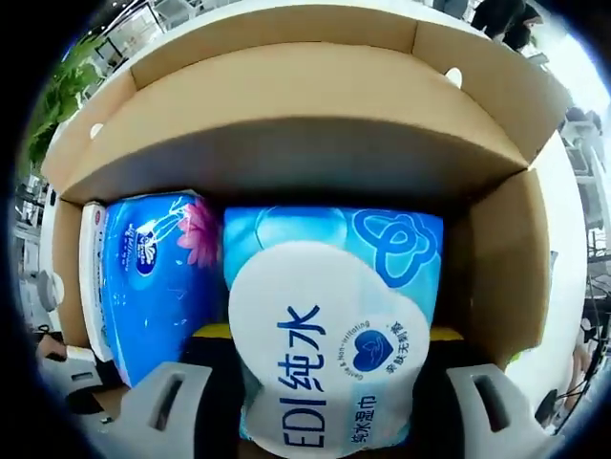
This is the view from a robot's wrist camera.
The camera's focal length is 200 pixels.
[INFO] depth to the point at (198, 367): 5.5 centimeters
